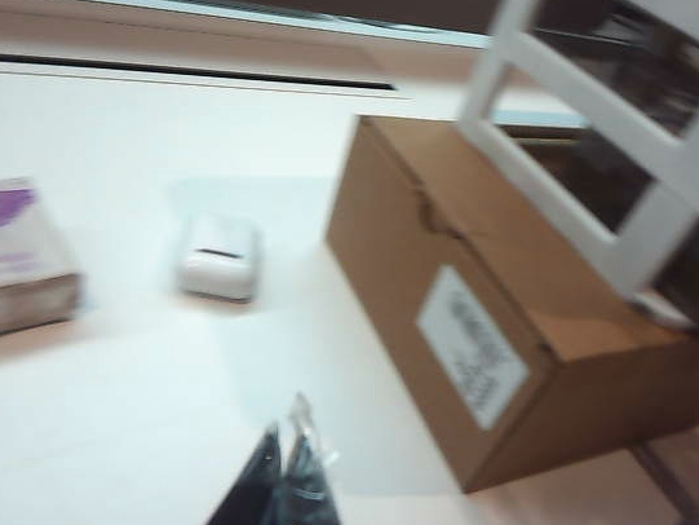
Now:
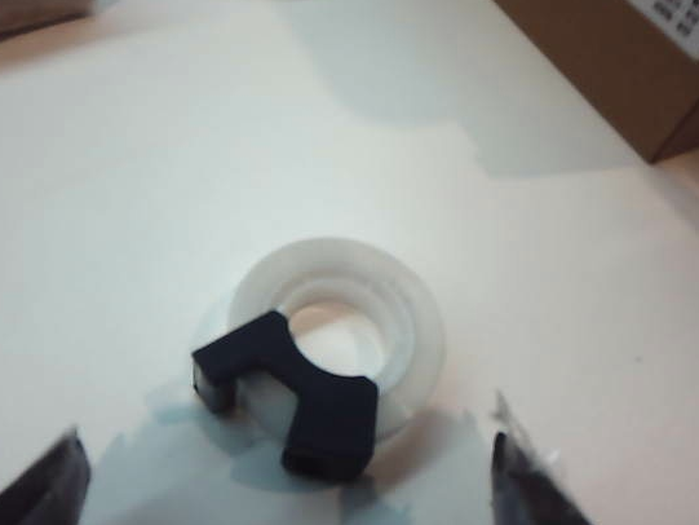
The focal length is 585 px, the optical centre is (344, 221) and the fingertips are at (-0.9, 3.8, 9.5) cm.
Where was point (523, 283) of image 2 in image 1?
out of view
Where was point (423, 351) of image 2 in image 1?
out of view
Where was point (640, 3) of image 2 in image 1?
[455, 377]
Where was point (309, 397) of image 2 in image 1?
out of view
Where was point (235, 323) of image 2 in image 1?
out of view
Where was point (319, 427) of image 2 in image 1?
out of view
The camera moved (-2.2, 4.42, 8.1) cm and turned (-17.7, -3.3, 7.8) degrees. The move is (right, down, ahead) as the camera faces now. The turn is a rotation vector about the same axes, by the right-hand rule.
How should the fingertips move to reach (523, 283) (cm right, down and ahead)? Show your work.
Match in image 1: out of view, so can't triangulate
Depth by eye ≈ 15.6 cm
Right of the camera = (x − centre x) × depth ÷ focal length = (523 − 344) × 15.6 ÷ 585 = 4.8 cm
Down from the camera = (y − centre y) × depth ÷ focal length = (283 − 221) × 15.6 ÷ 585 = 1.7 cm
Offset = (right, down, depth) − fingertips = (4.8, 1.7, 15.6) − (-0.9, 3.8, 9.5) = (5.7, -2.1, 6.1) cm
Between the fingers? no
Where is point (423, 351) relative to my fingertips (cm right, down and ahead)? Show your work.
Match in image 1: out of view, so can't triangulate
Depth by eye ≈ 13.7 cm
Right of the camera = (x − centre x) × depth ÷ focal length = (423 − 344) × 13.7 ÷ 585 = 1.9 cm
Down from the camera = (y − centre y) × depth ÷ focal length = (351 − 221) × 13.7 ÷ 585 = 3.0 cm
Offset = (right, down, depth) − fingertips = (1.9, 3.0, 13.7) − (-0.9, 3.8, 9.5) = (2.8, -0.8, 4.2) cm
Between the fingers? no
